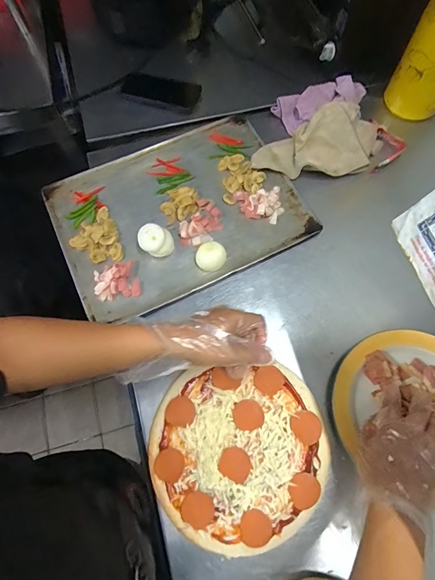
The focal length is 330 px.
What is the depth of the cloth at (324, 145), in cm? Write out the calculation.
Opposite edges: (257, 169), (354, 103)
True size ≈ 23.5 cm
Size in the image = sqrt((354 - 257)^2 + (169 - 103)^2) = 117 px
Distance from the camera = focal length * true size / size in the image = 330 * 23.5 / 117 = 66.3 cm
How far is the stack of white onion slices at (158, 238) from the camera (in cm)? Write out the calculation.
Opposite edges: (137, 240), (173, 240)
True size ≈ 6.5 cm
Size in the image = 173 - 137 = 36 px
Distance from the camera = focal length * true size / size in the image = 330 * 6.5 / 36 = 59.6 cm
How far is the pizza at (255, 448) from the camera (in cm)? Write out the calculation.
Opposite edges: (255, 369), (253, 555)
True size ≈ 27.4 cm
Size in the image = sqrt((255 - 253)^2 + (555 - 369)^2) = 186 px
Distance from the camera = focal length * true size / size in the image = 330 * 27.4 / 186 = 48.6 cm
